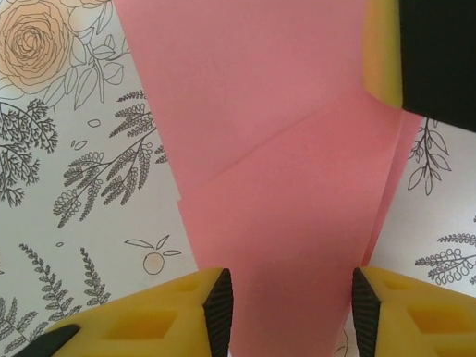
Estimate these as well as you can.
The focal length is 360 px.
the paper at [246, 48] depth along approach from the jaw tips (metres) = 0.059
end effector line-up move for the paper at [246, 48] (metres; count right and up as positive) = [-0.016, 0.049]
